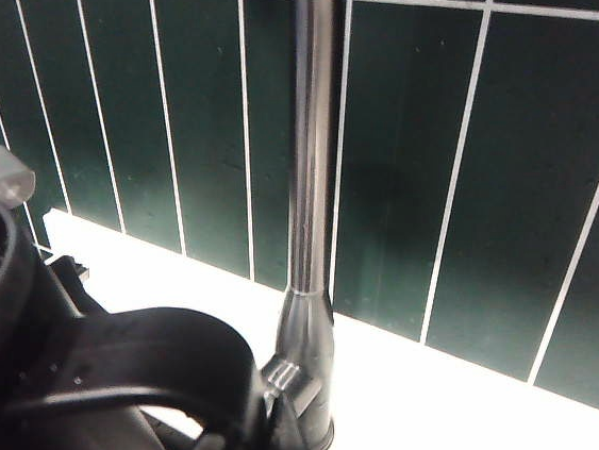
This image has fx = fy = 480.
Q1. how far away is the spot at pixel 128,72 from the spot at pixel 166,282
Measure in cm.
A1. 19.5 cm.

Q2. the depth at the spot at pixel 450,169? Measure in cm.
A2. 29.8 cm.

Q3. Find the distance between the spot at pixel 225,409 and the camera. Measure in cm.
A3. 8.9 cm.

